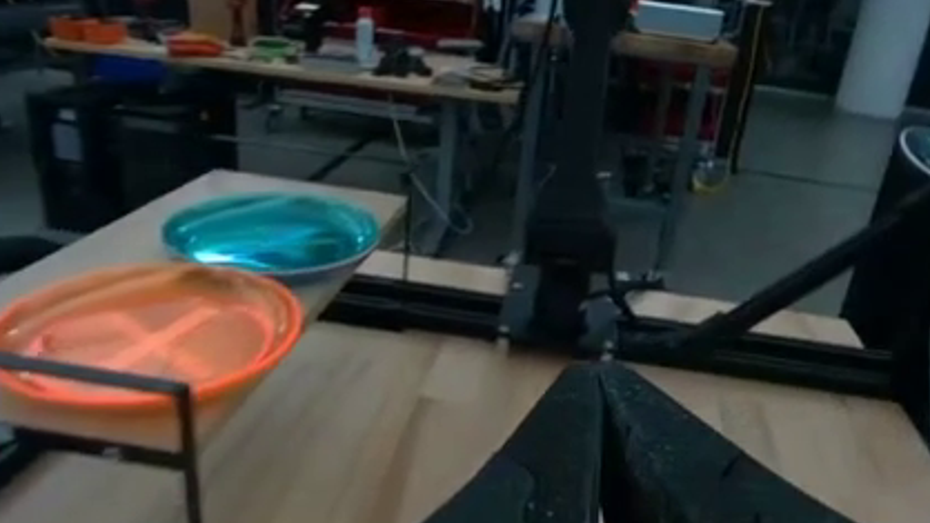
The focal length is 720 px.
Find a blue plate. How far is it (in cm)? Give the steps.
Location: (285, 237)
Edge pixels: (163, 229), (374, 242)
Size in the image = sqrt((374 - 163)^2 + (242 - 229)^2) = 211 px
True size: about 14.9 cm
Depth = focal length * true size / size in the image = 720 * 14.9 / 211 = 50.8 cm
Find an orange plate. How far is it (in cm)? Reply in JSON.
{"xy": [188, 323], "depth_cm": 42.5}
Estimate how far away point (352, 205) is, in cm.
62.5
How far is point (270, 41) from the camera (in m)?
3.305
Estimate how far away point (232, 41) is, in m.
3.210
